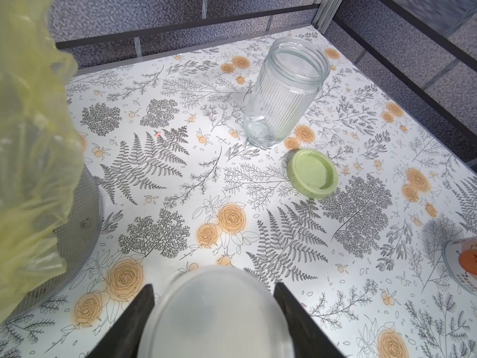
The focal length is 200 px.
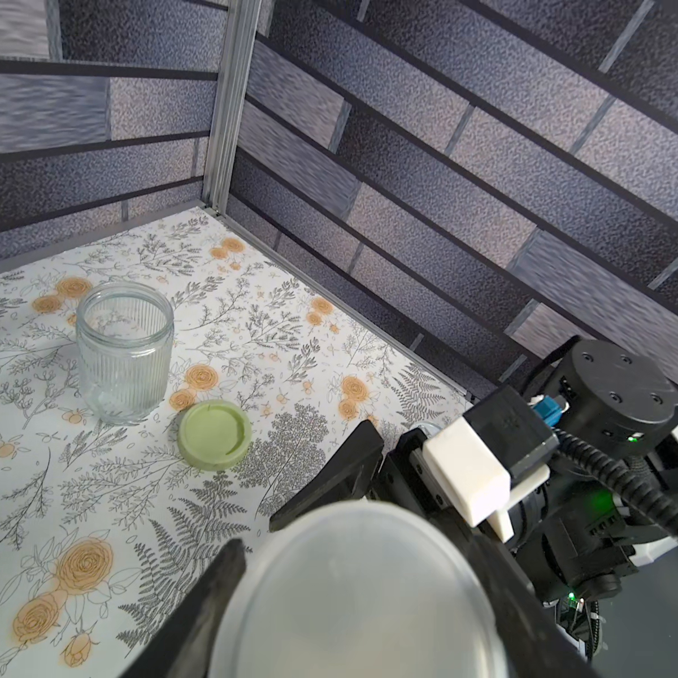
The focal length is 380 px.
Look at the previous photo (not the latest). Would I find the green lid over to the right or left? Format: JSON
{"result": "right"}
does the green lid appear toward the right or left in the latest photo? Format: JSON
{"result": "left"}
